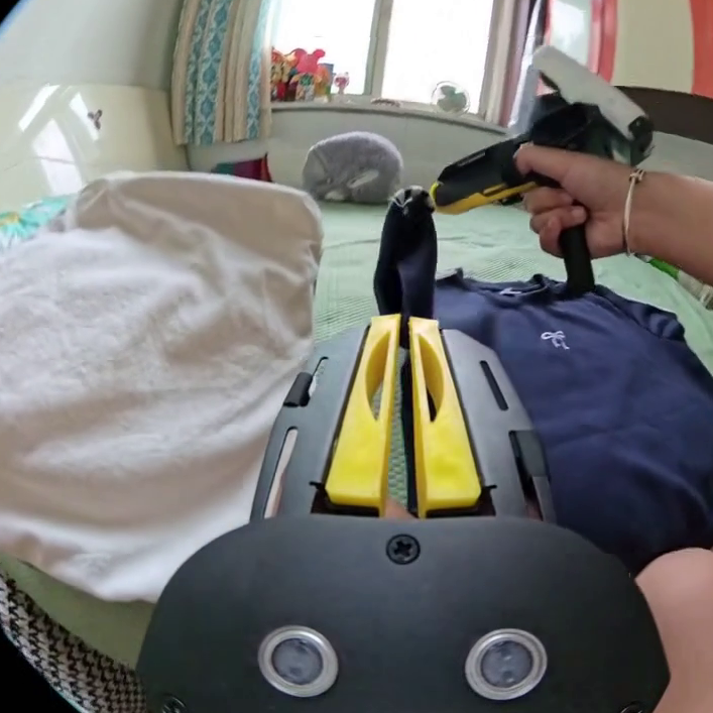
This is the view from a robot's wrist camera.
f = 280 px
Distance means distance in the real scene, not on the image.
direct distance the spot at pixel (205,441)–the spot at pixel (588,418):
40.4 cm
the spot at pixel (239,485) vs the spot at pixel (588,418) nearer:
The spot at pixel (239,485)
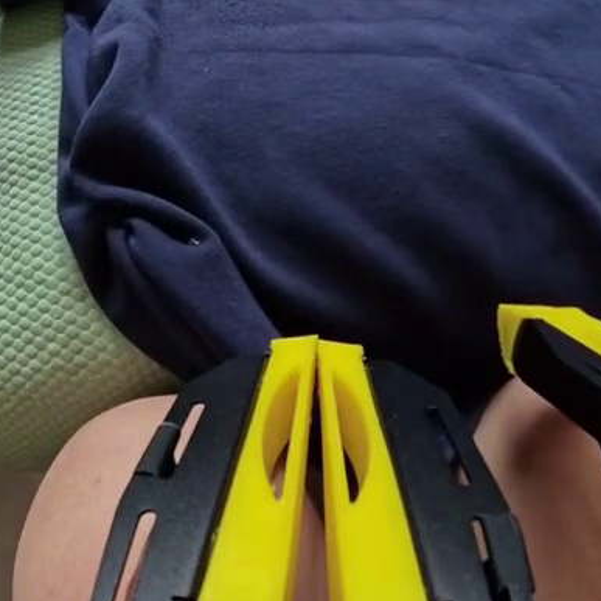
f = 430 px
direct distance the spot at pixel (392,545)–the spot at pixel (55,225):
24.9 cm
